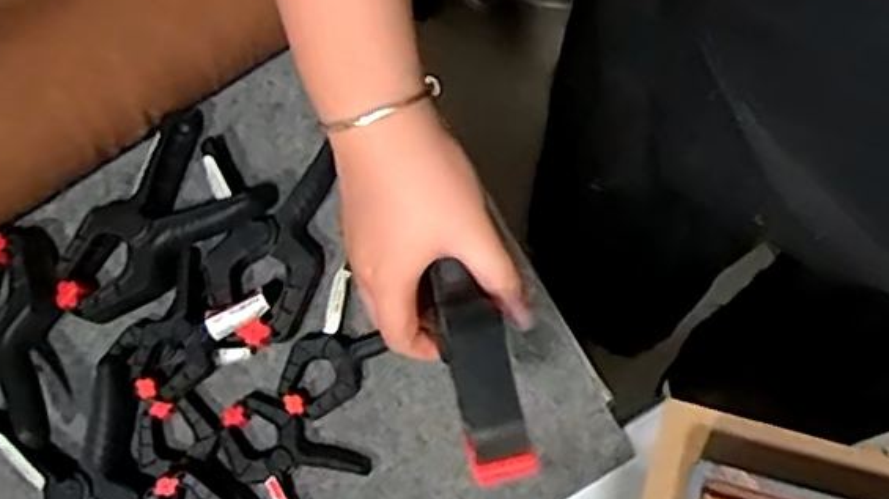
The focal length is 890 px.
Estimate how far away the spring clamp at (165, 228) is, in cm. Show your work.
Endpoints: (57, 304), (275, 188)
Actual size ≈ 19.0 cm
Size in the image = √((275 − 57)² + (304 − 188)²) = 247 px
Depth = focal length × actual size ÷ size in the image = 890 × 19.0 ÷ 247 = 68.5 cm
